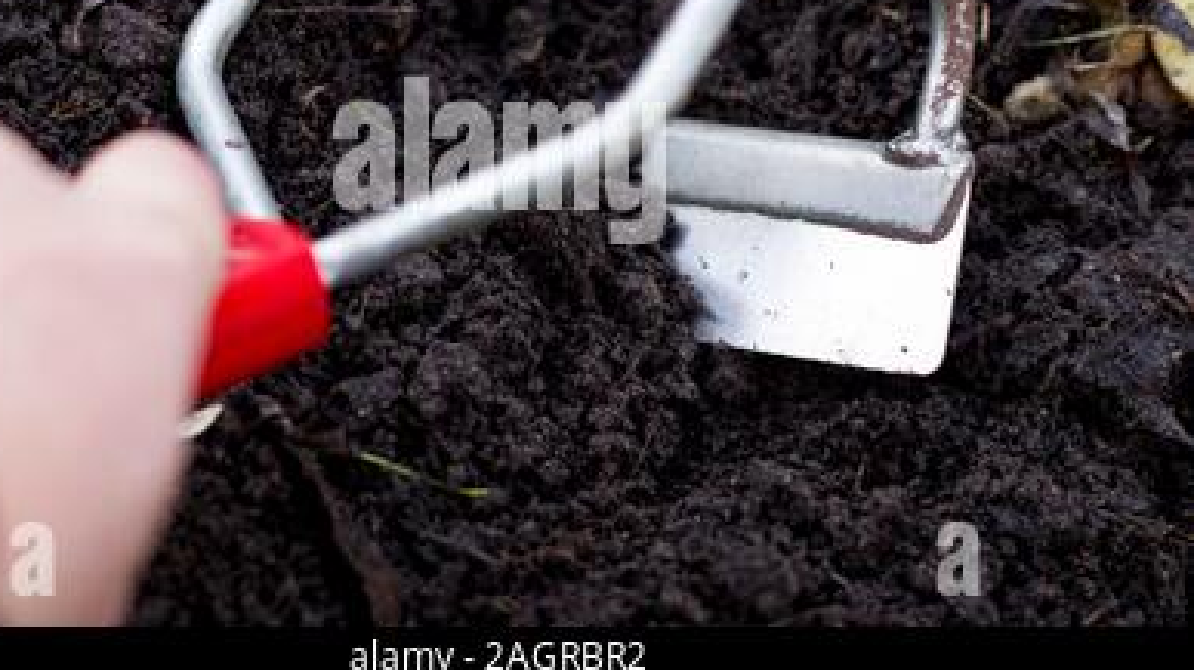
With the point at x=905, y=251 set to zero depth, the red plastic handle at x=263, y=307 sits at -0.12 meters.
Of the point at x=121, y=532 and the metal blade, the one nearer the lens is the point at x=121, y=532.
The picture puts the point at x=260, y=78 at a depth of 0.69 meters.
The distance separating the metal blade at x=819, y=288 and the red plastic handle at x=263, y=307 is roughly 0.17 meters.
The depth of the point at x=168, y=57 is 0.68 meters.
